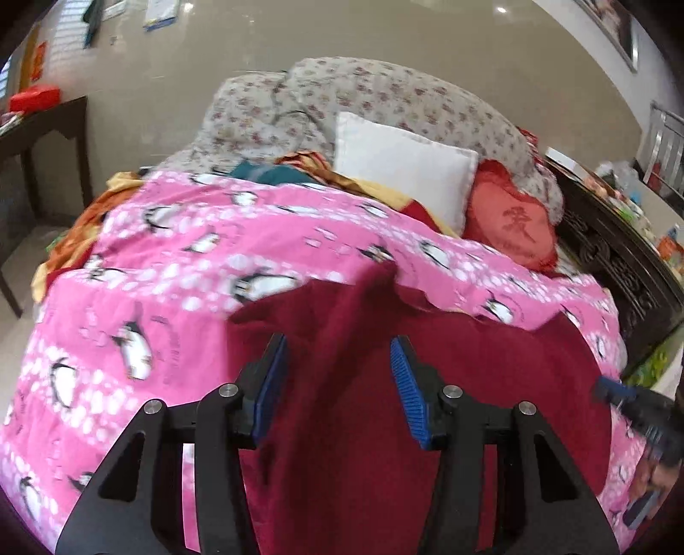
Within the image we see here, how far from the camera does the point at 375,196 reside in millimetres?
542

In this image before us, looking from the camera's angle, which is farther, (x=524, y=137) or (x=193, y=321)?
(x=524, y=137)

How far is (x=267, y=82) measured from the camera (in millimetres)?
579

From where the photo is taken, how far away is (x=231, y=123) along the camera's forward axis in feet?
1.94

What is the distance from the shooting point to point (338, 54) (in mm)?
715

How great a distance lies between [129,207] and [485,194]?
844 mm

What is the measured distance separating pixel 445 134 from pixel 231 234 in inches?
27.54

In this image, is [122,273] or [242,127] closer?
[122,273]

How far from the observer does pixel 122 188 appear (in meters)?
0.39

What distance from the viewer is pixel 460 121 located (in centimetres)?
62.9

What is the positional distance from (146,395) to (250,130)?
0.68m

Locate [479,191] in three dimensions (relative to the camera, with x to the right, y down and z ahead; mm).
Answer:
(420, -260, 673)

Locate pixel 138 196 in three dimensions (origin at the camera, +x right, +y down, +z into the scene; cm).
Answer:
(-28.8, -12.0, 28.7)

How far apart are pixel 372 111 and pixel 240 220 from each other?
1.856 ft

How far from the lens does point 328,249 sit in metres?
0.23

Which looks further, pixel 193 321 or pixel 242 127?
pixel 242 127

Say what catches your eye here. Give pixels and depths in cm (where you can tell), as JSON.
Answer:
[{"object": "white pillow", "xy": [402, 166], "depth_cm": 58.5}, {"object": "dark red fleece garment", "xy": [491, 375]}, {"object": "dark wooden table", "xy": [42, 124]}, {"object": "pink penguin-print blanket", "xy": [171, 264], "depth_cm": 20.8}, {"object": "red heart cushion", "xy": [513, 226], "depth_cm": 64.0}, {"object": "floral quilt", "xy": [384, 94], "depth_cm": 59.5}]

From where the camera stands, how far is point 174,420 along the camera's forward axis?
0.06m
